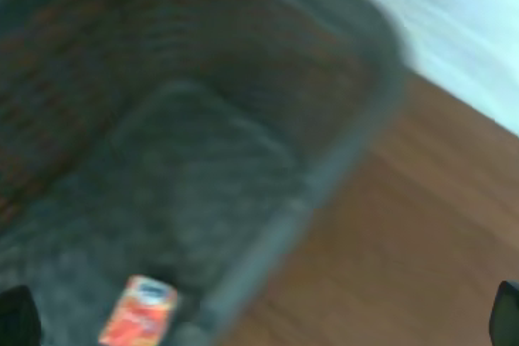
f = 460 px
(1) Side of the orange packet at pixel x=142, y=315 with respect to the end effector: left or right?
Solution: left
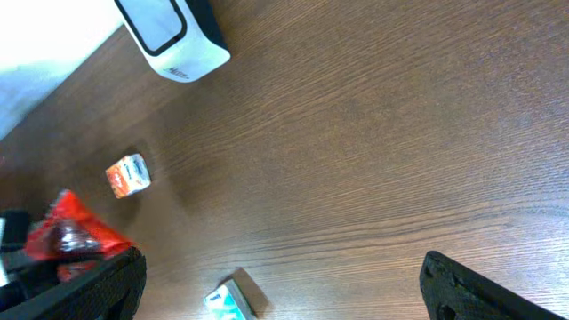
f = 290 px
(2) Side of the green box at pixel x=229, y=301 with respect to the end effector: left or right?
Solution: left
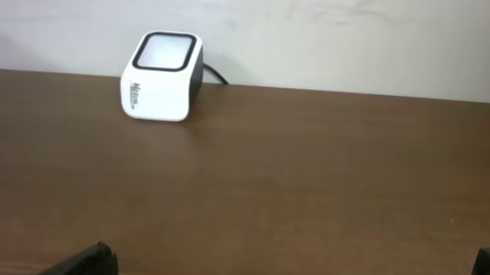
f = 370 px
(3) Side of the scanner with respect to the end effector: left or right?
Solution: left
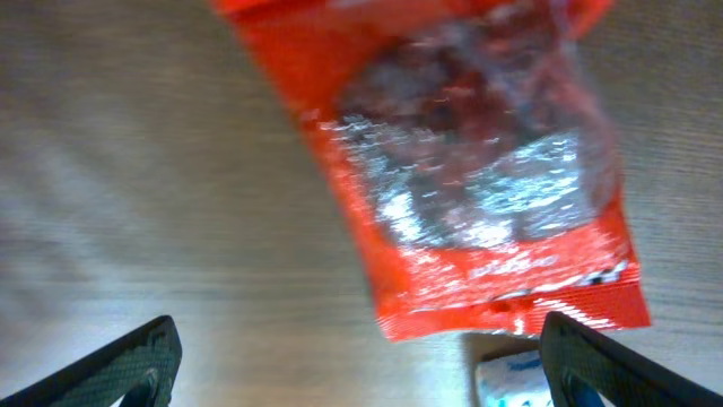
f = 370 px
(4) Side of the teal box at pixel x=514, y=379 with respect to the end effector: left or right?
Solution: right
